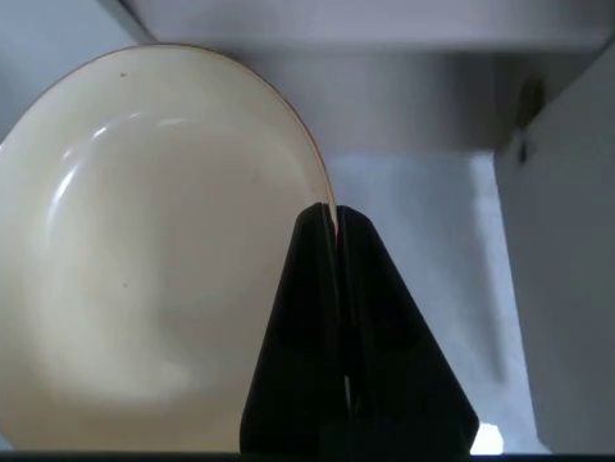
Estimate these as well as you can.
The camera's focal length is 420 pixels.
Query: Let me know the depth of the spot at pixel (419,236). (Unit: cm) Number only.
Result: 72
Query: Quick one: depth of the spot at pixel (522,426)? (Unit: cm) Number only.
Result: 66
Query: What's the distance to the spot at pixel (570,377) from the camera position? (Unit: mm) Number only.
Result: 425
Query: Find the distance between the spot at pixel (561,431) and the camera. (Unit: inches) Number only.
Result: 18
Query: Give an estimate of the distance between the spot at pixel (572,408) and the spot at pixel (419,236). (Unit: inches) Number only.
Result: 14
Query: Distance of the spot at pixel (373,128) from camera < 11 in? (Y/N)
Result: N
